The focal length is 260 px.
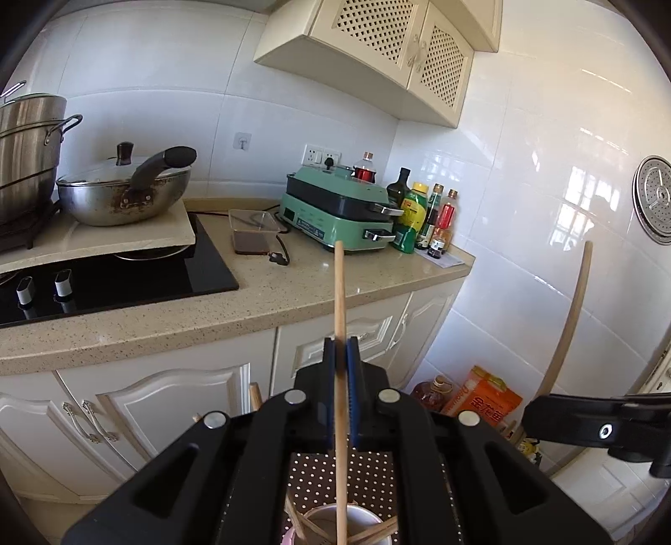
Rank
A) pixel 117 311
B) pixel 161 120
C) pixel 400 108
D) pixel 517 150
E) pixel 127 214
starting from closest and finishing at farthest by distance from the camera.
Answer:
pixel 117 311 < pixel 127 214 < pixel 161 120 < pixel 517 150 < pixel 400 108

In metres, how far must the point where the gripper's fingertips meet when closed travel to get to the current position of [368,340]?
0.563

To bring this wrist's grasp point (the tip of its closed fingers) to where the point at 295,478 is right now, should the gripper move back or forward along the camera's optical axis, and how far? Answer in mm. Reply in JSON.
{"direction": "forward", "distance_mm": 116}

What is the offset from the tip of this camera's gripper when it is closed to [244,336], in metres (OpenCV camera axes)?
(-0.149, 0.056, 0.259)

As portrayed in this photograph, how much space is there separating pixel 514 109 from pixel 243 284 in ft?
3.651

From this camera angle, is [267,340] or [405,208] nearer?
[267,340]

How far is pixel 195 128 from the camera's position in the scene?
60.5cm

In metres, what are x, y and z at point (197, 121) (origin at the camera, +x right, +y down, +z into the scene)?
(-0.431, -0.491, 0.596)

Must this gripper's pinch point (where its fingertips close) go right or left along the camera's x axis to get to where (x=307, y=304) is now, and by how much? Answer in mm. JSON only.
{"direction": "left", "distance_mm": 52}

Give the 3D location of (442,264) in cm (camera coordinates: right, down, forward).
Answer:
(36.2, -5.7, 84.3)

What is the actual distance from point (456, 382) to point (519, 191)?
851 millimetres

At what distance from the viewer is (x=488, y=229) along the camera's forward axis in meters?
0.859

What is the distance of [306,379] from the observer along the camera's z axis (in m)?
0.090

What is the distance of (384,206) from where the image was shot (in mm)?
598

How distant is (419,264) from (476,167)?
1.643 ft

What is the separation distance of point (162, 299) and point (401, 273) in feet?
1.845

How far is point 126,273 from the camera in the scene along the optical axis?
0.354 metres

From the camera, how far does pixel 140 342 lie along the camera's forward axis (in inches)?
10.39

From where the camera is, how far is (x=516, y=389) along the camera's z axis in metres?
0.803

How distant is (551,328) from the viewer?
0.692 meters

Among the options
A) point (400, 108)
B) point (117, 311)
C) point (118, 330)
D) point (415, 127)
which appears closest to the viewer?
point (118, 330)

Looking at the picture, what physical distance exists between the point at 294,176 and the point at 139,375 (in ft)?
2.224

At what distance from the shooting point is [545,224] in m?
0.679

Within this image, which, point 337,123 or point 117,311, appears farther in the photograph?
point 337,123

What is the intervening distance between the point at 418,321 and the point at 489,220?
0.480m

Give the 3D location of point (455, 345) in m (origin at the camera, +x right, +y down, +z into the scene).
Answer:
(0.512, 0.282, 1.020)

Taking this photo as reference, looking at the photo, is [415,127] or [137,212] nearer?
[137,212]
